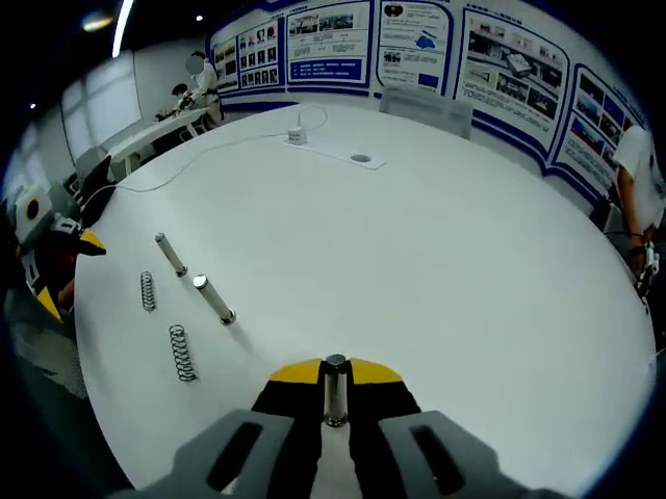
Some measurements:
The depth at pixel (478, 419) is 4.6 inches.
From where the picture was taken, pixel (436, 177) is about 15.0 inches away.
The estimated depth of pixel (321, 96) from the camera is 81.1 inches.
